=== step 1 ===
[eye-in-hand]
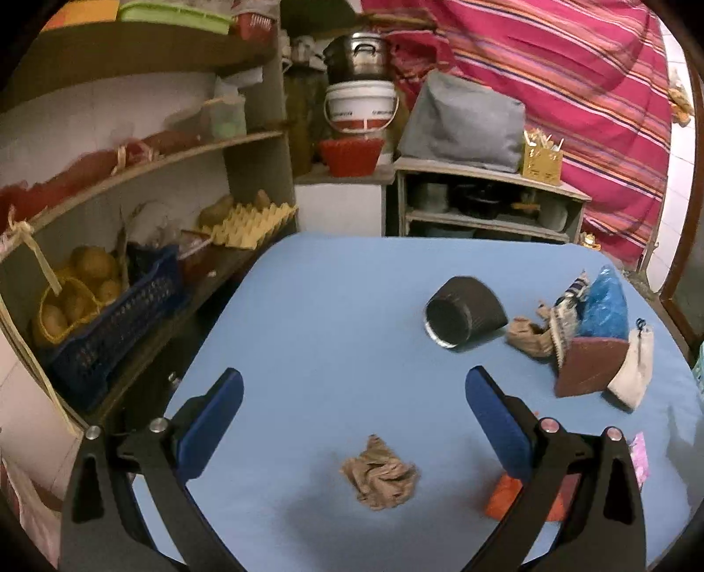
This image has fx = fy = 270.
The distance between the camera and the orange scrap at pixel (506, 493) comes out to 11.6 centimeters.
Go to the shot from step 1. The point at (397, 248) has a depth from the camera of 44.6 centimeters.
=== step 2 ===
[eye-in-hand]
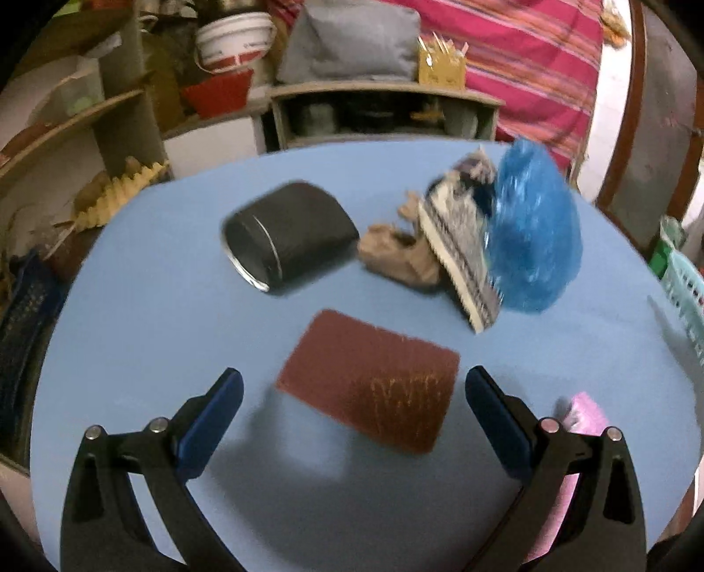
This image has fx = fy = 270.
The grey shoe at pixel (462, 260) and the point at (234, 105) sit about 81.9 centimeters from each other.
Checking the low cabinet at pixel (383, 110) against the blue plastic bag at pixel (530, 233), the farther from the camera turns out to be the low cabinet.
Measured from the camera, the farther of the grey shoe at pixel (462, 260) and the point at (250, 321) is the point at (250, 321).
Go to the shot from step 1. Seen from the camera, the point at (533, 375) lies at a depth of 22.3 centimeters.
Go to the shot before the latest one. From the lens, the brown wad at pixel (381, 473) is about 13.6 centimeters away.
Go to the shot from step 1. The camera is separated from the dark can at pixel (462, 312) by 24.1 centimeters.
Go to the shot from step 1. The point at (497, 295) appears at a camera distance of 33.0 centimeters.
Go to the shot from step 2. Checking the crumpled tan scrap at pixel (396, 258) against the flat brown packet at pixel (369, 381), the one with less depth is the flat brown packet.
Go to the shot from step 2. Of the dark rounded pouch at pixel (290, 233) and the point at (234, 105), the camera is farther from the point at (234, 105).
